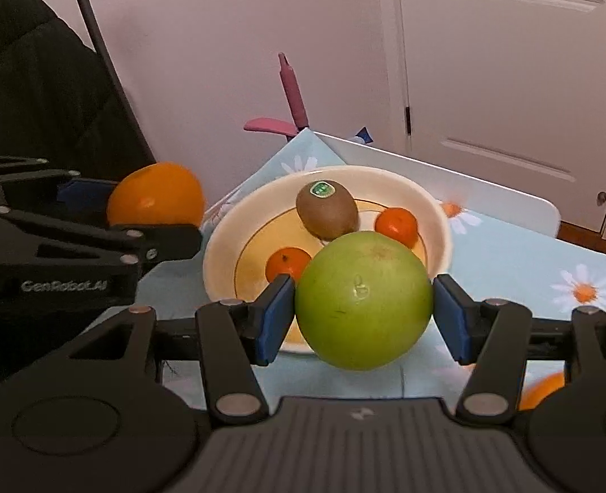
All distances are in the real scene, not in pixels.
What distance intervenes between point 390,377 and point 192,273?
7.81 inches

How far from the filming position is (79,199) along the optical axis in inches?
8.67

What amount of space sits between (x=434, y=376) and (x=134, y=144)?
58.7 centimetres

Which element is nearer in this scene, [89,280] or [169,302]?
[89,280]

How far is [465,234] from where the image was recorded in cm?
35.3

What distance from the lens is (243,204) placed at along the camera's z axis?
0.394m

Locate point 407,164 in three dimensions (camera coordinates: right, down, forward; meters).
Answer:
(0.099, -0.077, 0.385)

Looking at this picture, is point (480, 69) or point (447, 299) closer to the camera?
point (447, 299)

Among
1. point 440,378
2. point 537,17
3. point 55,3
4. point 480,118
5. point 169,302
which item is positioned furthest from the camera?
point 480,118

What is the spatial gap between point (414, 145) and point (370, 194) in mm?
1213

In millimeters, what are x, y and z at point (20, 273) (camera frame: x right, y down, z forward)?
(-96, 13, 119)

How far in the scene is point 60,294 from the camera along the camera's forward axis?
13.2cm

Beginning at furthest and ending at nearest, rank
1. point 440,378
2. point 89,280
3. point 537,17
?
point 537,17
point 440,378
point 89,280

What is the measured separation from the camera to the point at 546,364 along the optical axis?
9.91 inches

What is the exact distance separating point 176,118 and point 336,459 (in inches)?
34.49

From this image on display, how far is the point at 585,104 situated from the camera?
942 mm

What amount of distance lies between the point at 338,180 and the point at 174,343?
32.8cm

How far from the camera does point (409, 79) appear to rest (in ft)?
4.317

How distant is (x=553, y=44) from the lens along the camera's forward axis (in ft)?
2.949

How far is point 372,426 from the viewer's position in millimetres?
57

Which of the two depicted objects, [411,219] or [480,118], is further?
[480,118]

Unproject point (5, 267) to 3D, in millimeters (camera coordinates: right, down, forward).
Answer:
(-100, 11, 116)

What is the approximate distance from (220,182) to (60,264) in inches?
34.87
